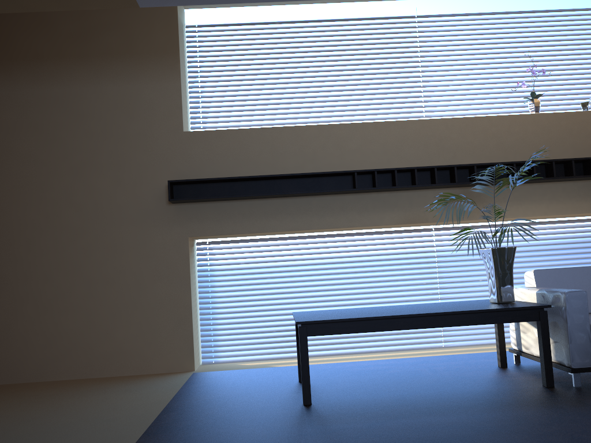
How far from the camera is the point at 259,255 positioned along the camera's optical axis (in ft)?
19.0

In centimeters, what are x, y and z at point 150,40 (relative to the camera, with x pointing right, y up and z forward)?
(-157, 211, 555)

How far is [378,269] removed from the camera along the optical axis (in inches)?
229

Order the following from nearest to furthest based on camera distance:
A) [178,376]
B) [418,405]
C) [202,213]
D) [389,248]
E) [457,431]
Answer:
1. [457,431]
2. [418,405]
3. [178,376]
4. [202,213]
5. [389,248]

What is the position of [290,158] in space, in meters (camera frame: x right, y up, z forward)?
(-0.06, 0.83, 5.51)

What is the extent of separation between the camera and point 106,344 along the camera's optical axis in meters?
5.30

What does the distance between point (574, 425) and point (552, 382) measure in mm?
925

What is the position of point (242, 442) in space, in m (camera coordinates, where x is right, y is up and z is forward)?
(-0.31, -1.21, 2.98)

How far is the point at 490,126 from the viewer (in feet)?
18.4

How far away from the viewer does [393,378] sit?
4402mm

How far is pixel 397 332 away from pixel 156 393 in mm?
2730

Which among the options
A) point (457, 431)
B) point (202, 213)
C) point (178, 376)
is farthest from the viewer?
point (202, 213)

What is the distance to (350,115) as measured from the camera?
5927mm

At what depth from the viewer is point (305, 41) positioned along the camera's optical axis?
597 centimetres

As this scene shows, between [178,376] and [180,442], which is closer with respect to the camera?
[180,442]

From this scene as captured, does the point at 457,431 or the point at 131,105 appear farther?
the point at 131,105

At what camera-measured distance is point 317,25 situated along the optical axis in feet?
19.7

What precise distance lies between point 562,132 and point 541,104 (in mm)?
581

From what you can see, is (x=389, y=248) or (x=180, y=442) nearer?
(x=180, y=442)

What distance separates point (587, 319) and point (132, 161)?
14.6ft

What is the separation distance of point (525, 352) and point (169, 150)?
399 centimetres

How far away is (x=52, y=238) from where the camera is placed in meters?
5.36

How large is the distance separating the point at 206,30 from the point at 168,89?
0.96 meters
